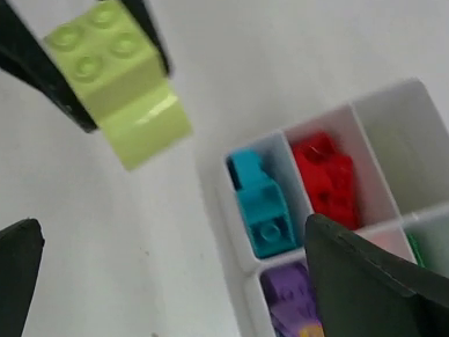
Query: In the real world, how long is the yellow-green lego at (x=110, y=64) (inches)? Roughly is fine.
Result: 2 inches
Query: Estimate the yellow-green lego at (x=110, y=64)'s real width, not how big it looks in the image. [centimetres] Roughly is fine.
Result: 3 centimetres
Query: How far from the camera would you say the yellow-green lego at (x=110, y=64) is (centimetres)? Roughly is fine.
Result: 16 centimetres
